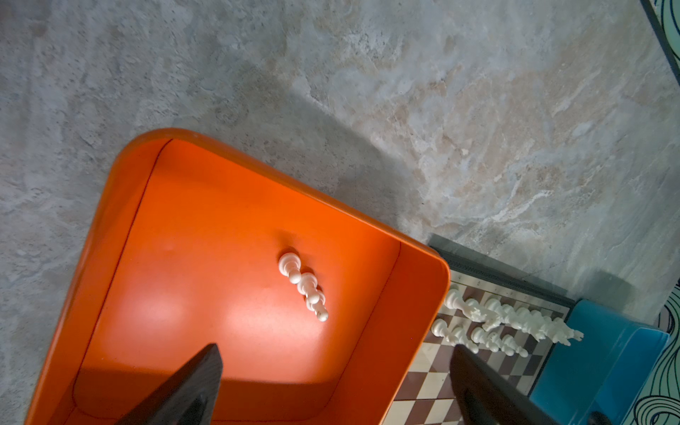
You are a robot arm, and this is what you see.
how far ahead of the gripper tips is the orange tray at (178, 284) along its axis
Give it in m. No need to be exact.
about 0.06 m
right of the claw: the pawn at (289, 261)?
no
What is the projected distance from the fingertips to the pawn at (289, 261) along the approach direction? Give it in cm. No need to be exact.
about 8 cm
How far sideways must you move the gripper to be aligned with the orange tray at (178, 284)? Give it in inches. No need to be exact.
4 in left
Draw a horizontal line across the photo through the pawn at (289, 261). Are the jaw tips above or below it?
below
